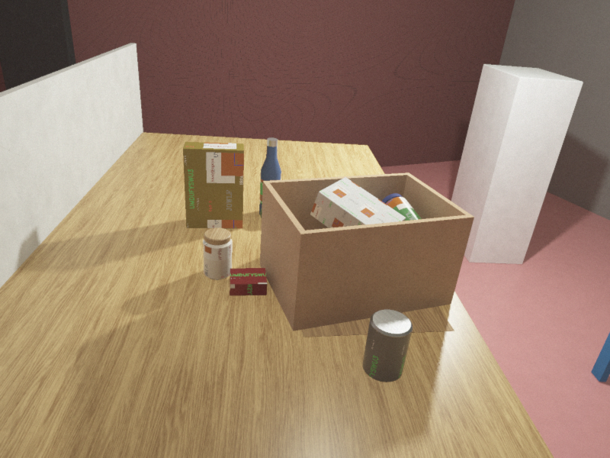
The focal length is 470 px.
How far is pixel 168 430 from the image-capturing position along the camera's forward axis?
70.8cm

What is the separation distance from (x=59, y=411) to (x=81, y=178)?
2.821 ft

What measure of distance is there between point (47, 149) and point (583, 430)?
213.1 cm

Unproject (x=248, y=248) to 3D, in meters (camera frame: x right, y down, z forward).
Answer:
(-0.148, 0.051, 1.220)

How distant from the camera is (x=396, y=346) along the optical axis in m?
0.79

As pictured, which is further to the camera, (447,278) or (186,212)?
(186,212)

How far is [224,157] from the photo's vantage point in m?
1.22

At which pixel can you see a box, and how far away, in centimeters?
[248,282], 102.5 centimeters

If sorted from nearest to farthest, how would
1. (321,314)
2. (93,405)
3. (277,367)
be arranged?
1. (93,405)
2. (277,367)
3. (321,314)

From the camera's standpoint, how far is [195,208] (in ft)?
4.17

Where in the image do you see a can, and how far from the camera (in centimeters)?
[386, 345], 79.1 centimeters

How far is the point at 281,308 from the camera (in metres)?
1.00

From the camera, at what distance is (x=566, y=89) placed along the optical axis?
8.269 ft

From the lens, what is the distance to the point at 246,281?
3.372 feet

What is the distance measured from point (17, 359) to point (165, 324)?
0.25 m

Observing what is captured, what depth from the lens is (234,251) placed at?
3.940ft

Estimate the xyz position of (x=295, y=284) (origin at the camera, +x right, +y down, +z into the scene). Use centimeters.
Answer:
(-1.8, 10.6, 89.5)

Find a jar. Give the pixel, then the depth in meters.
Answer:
(217, 253), 1.041 meters

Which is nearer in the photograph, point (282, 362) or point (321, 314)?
point (282, 362)

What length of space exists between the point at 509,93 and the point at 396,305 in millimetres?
2039
